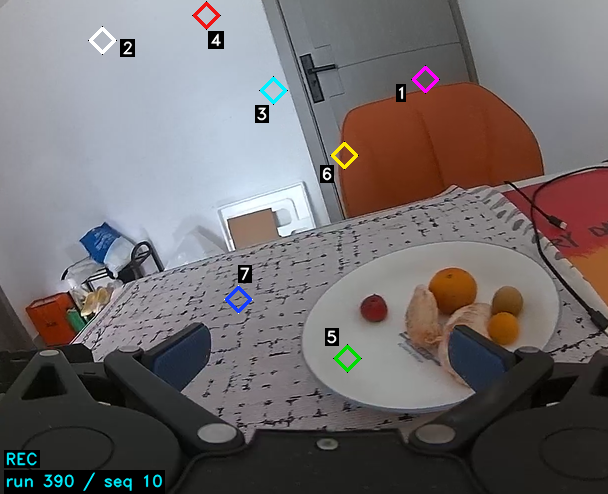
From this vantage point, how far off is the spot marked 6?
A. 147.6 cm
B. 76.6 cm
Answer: B
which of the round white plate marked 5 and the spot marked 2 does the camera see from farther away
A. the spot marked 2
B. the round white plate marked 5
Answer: A
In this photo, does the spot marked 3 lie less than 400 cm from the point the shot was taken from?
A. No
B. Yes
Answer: B
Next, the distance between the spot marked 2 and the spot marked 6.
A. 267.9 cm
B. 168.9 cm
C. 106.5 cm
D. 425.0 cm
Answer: B
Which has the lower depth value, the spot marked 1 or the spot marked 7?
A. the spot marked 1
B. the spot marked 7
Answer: B
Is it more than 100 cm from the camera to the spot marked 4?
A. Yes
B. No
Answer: A
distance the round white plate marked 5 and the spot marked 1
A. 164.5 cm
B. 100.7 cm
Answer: A
